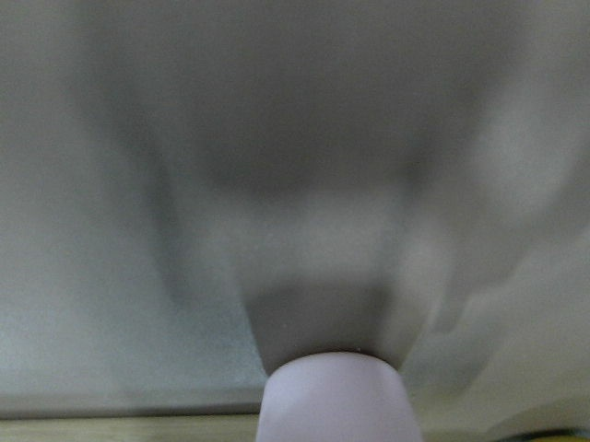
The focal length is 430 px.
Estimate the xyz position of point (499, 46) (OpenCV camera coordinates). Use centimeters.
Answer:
(3.9, -3.4, 8.2)

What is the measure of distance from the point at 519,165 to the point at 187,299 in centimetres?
10.5

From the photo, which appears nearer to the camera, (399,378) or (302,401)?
(302,401)

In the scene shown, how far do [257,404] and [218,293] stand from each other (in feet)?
0.301

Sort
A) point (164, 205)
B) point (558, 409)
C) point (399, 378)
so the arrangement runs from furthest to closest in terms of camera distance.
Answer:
point (558, 409) > point (399, 378) > point (164, 205)

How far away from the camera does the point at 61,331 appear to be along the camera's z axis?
153 millimetres

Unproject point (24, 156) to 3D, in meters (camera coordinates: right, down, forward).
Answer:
(-0.063, -0.015, 0.098)

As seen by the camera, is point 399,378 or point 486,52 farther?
point 399,378

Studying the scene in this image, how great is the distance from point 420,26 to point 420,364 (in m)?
0.140

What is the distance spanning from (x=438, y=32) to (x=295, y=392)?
12.4 cm

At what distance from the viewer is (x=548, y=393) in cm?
20.2

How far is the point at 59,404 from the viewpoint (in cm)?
19.9

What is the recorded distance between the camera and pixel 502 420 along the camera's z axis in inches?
8.90

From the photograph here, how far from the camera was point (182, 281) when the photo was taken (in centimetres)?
13.3

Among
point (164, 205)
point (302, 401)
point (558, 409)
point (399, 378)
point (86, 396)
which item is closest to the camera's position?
point (164, 205)

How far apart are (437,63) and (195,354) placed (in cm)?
13.6

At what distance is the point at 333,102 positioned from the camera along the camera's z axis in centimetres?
9.0

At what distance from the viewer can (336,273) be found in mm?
132

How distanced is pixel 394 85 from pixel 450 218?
0.148ft

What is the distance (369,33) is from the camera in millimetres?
80

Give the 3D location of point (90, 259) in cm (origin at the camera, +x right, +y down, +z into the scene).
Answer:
(-6.0, 1.2, 12.5)

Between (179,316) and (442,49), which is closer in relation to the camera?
(442,49)

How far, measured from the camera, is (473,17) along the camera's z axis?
0.078 metres
